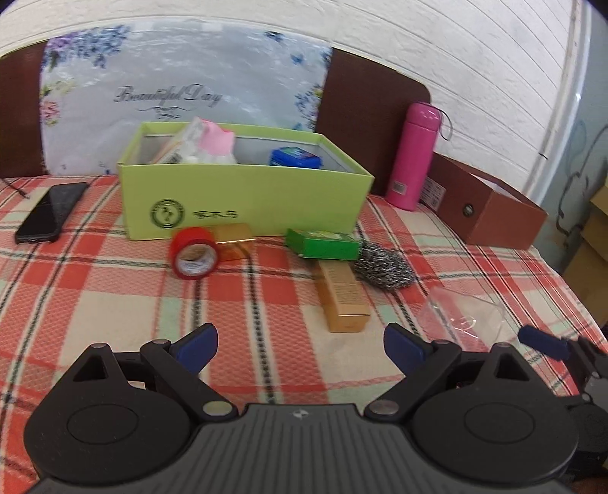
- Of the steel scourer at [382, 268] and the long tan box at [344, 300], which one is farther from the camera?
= steel scourer
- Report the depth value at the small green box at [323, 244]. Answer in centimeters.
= 27.5
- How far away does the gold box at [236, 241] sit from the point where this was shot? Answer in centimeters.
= 27.0
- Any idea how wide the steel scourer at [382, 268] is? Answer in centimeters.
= 4.4
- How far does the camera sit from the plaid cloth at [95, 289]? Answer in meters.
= 0.204
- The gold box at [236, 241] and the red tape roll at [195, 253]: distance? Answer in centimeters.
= 4.6
